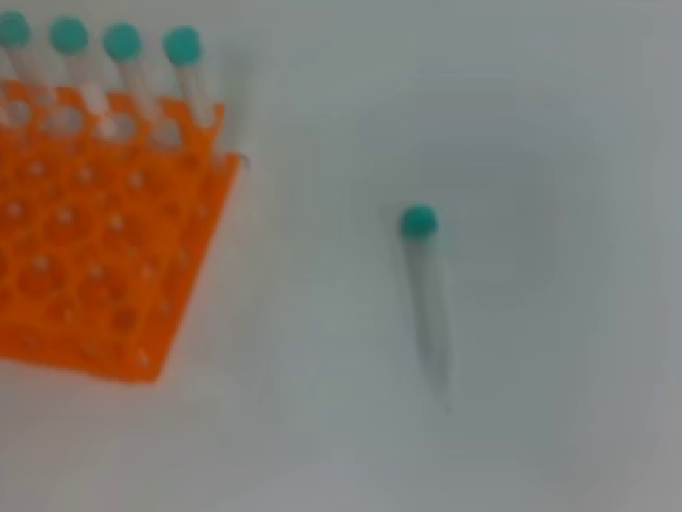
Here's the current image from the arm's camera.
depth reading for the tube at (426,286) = 551 millimetres
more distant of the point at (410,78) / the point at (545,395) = the point at (410,78)
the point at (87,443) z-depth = 512 millimetres
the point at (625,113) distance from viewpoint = 612 millimetres
